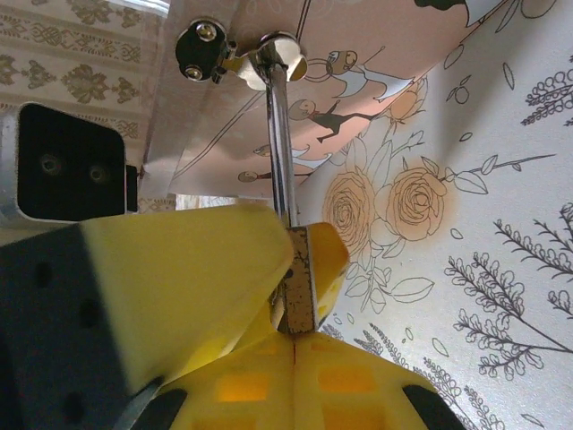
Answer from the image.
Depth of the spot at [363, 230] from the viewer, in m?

0.150 metres

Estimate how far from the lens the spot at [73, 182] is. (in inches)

5.2 inches

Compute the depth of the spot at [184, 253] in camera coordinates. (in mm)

69 millimetres

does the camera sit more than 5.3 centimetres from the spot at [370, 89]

yes

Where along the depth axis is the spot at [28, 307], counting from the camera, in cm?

7.2 centimetres

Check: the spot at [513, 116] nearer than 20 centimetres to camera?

yes

